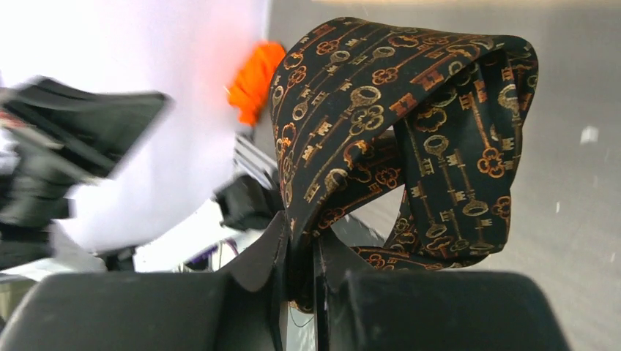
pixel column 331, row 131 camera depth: 0.095 m
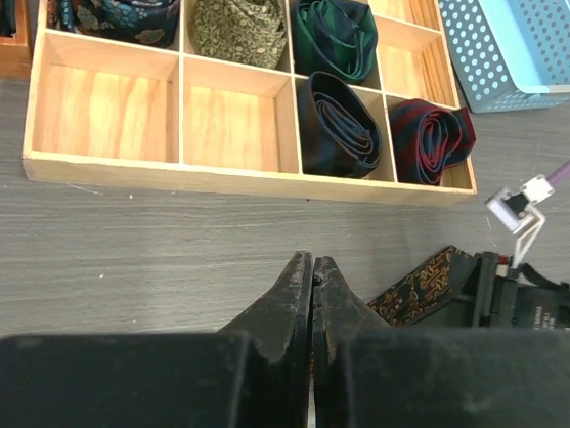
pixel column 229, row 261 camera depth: 0.412 m
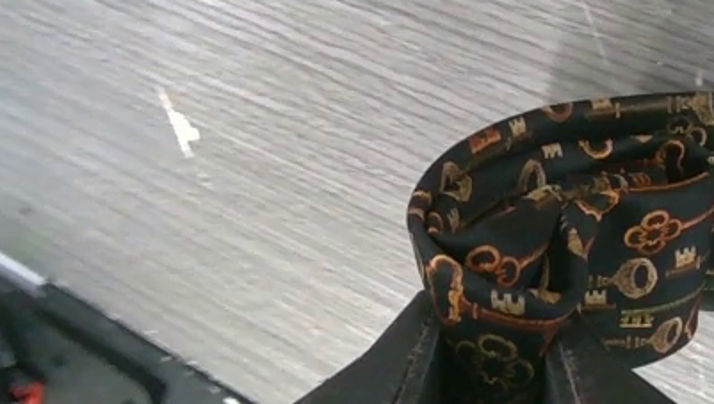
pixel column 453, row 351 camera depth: 0.114 m
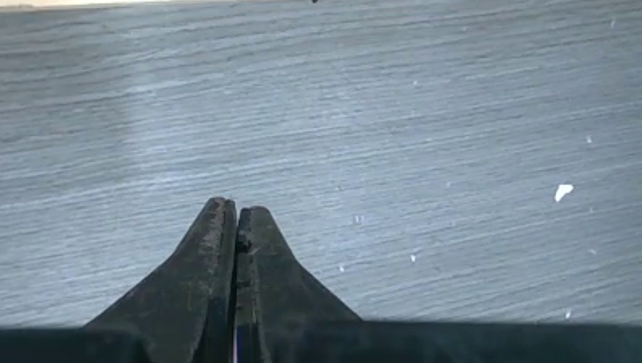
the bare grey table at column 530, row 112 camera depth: 0.329 m
